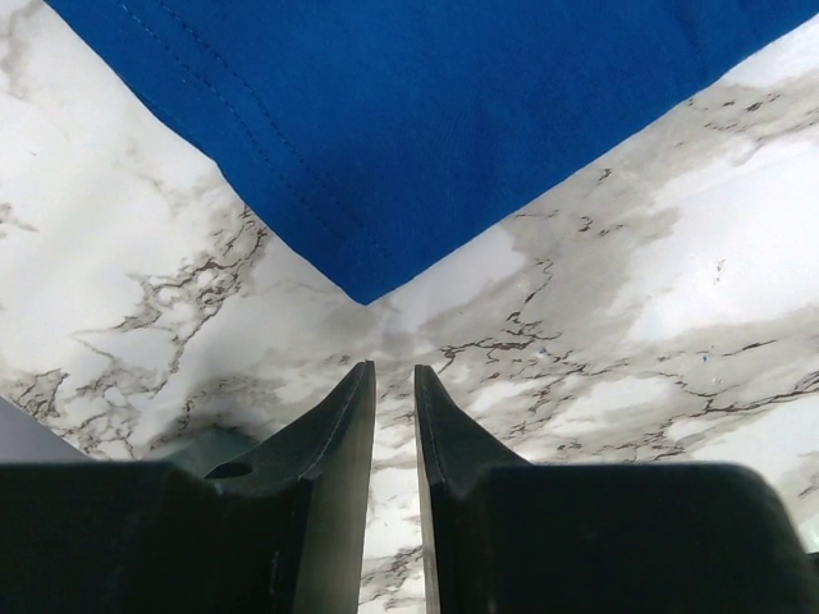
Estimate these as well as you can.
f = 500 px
Question: Forward gap along the gripper's pointing direction between gripper tips and the blue cloth at 379,128 in mm?
Answer: Roughly 30mm

Question: Are you pointing at the blue cloth at 379,128 closely enough that the miss is under 28mm?
Answer: No

